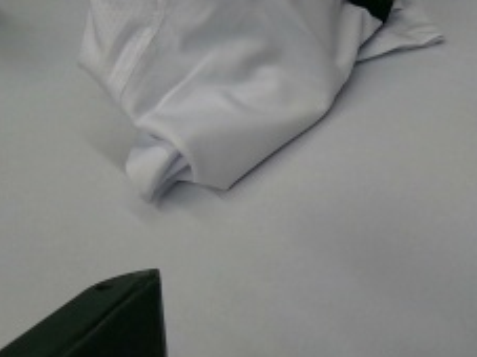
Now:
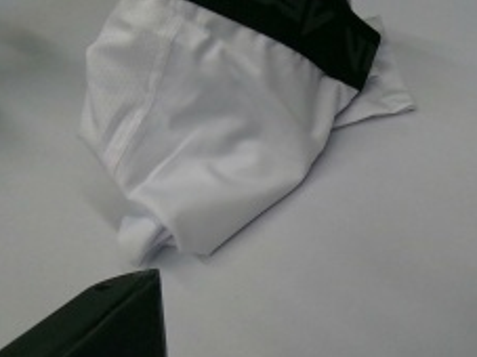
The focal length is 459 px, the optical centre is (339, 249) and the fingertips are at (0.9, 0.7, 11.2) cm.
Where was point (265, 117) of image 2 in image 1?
[286, 39]
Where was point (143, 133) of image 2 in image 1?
[152, 55]
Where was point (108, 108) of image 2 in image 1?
[112, 25]
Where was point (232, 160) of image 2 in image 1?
[250, 87]
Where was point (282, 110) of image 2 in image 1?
[305, 31]
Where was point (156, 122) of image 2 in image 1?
[166, 43]
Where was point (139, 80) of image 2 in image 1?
out of view
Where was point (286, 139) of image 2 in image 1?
[309, 65]
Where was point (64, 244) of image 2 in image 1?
[65, 185]
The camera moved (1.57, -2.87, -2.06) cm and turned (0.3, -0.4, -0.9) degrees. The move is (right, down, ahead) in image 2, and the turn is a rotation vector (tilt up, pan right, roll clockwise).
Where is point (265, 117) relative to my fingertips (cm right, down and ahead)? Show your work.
Match in image 1: (286, 39)
Lens distortion: small
With the camera's turn undone = (286, 39) rotated by (-0.3, 0.4, 0.9) degrees = (293, 41)
Disparity in y = 41 - 117 = -76 px
Pixels from centre = 41 - 249 = -208 px
Depth = (focal length * move down - pixels from centre * move ahead) / disparity = (459 * (-2.87) - (-208) * (-2.06)) / (-76) = (-1317.33 - 428.48) / (-76) = -1745.81 / (-76) = 23.0 cm
Right of the camera = (x - centre x) * depth / focal length = (265 - 339) * 23.0 / 459 = -3.7 cm
Down from the camera = (y - centre y) * depth / focal length = (117 - 249) * 23.0 / 459 = -6.6 cm
Offset = (right, down, depth) - fingertips = (-3.7, -6.6, 23.0) - (0.9, 0.7, 11.2) = (-4.6, -7.3, 11.8) cm
Between the fingers? no
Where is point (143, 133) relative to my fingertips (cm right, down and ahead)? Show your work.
Match in image 1: (152, 55)
Lens distortion: small
With the camera's turn undone = (152, 55) rotated by (-0.3, 0.4, 0.9) degrees = (159, 55)
Disparity in y = 55 - 133 = -78 px
Pixels from centre = 55 - 249 = -194 px
Depth = (focal length * move down - pixels from centre * move ahead) / disparity = (459 * (-2.87) - (-194) * (-2.06)) / (-78) = (-1317.33 - 399.64) / (-78) = -1716.97 / (-78) = 22.0 cm
Right of the camera = (x - centre x) * depth / focal length = (143 - 339) * 22.0 / 459 = -9.4 cm
Down from the camera = (y - centre y) * depth / focal length = (133 - 249) * 22.0 / 459 = -5.6 cm
Offset = (right, down, depth) - fingertips = (-9.4, -5.6, 22.0) - (0.9, 0.7, 11.2) = (-10.3, -6.3, 10.8) cm
Between the fingers? no
